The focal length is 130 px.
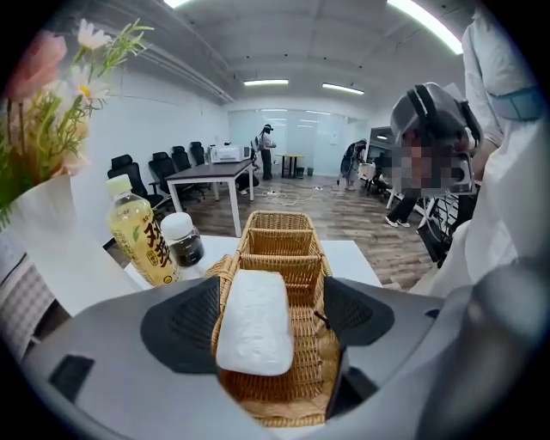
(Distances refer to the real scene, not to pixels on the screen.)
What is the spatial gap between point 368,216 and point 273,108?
4.353 metres

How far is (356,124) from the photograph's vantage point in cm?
363.8

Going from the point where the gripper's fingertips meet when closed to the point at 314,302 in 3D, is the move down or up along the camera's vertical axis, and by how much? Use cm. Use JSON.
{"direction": "down", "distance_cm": 8.5}

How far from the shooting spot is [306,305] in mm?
188

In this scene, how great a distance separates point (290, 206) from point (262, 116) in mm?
3679

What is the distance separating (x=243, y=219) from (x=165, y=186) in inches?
58.46

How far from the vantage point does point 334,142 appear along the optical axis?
4047 mm

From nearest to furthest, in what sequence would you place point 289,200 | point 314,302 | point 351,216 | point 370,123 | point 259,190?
1. point 314,302
2. point 351,216
3. point 289,200
4. point 259,190
5. point 370,123

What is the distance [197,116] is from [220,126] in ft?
4.098

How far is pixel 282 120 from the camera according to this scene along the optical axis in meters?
3.838

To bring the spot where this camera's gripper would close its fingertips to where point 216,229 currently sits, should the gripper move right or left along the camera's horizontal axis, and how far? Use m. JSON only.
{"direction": "left", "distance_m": 0.781}

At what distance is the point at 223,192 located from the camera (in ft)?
9.203

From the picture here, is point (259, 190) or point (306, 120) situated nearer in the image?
point (259, 190)

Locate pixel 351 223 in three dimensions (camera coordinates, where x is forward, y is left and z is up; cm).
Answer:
(183.4, -118.2, -10.4)

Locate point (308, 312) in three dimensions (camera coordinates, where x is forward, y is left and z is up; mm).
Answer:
(177, -54, -155)

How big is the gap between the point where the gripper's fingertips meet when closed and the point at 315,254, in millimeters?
110

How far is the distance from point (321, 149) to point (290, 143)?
115.9cm

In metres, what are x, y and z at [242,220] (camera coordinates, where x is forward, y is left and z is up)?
(1.844, 0.474, -0.060)

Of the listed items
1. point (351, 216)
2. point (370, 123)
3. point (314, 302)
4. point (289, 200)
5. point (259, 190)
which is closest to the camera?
point (314, 302)

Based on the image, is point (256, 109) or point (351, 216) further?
point (256, 109)

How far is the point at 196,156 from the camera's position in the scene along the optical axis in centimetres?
281.3

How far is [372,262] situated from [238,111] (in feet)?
17.792

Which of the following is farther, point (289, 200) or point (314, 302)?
point (289, 200)

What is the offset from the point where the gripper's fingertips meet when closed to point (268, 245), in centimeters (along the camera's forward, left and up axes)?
(13.7, 2.1, -0.3)

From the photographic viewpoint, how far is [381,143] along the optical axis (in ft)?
12.711

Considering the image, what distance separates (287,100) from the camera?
11.369 feet

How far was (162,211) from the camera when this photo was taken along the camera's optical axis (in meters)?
1.885
